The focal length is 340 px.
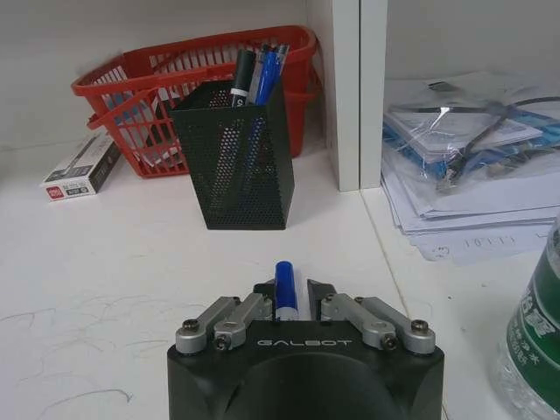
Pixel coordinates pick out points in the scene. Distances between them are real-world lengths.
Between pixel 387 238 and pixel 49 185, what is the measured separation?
0.363 m

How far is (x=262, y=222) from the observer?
0.958 ft

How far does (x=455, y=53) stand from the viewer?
1.564 ft

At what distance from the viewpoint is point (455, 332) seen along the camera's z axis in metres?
0.197

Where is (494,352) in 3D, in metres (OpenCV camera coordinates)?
(0.119, 0.076, 0.184)

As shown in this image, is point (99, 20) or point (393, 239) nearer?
point (393, 239)

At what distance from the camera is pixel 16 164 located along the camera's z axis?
1.625ft

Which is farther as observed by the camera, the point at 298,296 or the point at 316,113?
the point at 316,113

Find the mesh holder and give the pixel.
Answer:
(237, 161)

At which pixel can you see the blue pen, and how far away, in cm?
(284, 287), 21.5 cm

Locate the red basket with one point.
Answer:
[153,92]

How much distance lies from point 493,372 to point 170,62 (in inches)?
18.96

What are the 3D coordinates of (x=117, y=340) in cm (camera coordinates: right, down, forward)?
(-10.4, 8.5, 22.5)

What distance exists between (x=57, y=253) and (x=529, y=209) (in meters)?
0.397

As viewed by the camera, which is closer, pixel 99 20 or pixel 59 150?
pixel 99 20

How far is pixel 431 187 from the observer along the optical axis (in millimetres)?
281

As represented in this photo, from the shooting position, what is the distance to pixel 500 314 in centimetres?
20.1

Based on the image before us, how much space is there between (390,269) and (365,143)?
4.46 inches

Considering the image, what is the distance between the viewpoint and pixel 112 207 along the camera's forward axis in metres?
0.362

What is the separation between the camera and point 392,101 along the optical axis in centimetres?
41.5
